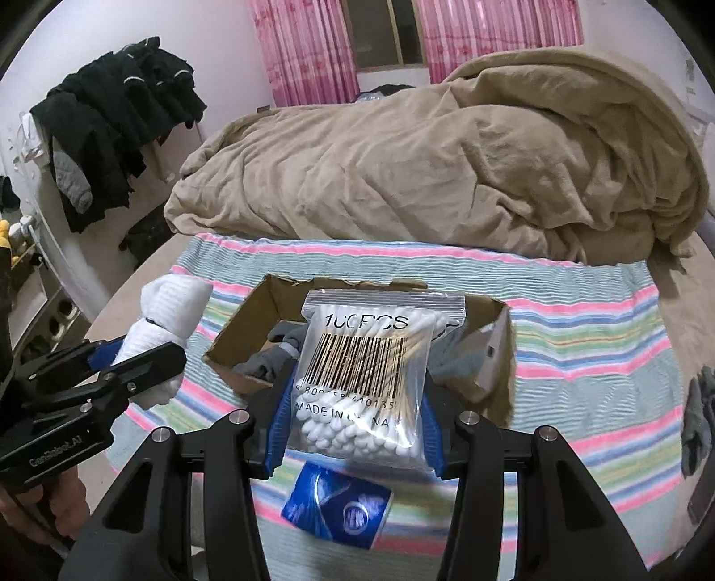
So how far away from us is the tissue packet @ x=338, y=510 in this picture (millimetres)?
roughly 157 millimetres
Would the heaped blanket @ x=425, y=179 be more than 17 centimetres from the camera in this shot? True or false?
true
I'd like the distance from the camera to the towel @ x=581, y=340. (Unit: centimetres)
roughly 23.9 centimetres
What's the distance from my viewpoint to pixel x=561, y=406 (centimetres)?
roughly 18.8 centimetres
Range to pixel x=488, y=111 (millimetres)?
roughly 312 millimetres
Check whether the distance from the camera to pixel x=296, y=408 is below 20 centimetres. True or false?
true
